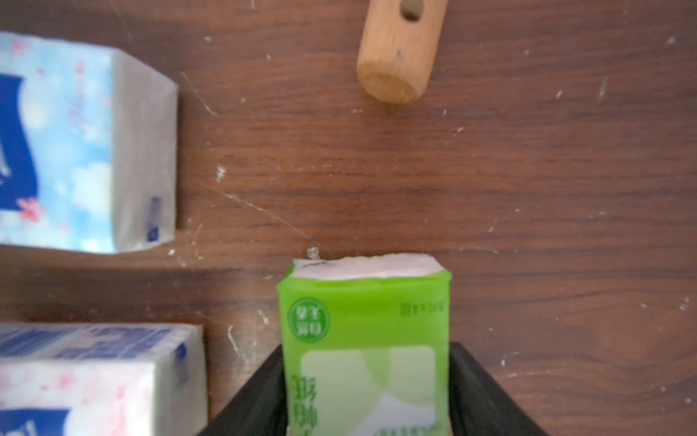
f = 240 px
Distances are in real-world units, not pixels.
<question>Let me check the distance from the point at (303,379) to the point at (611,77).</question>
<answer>14.7 centimetres</answer>
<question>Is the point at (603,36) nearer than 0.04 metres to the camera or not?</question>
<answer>no</answer>
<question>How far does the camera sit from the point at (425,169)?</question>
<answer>9.3 centimetres</answer>
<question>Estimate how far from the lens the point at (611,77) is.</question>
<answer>9.3 centimetres</answer>
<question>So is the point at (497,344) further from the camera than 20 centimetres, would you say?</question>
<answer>no</answer>
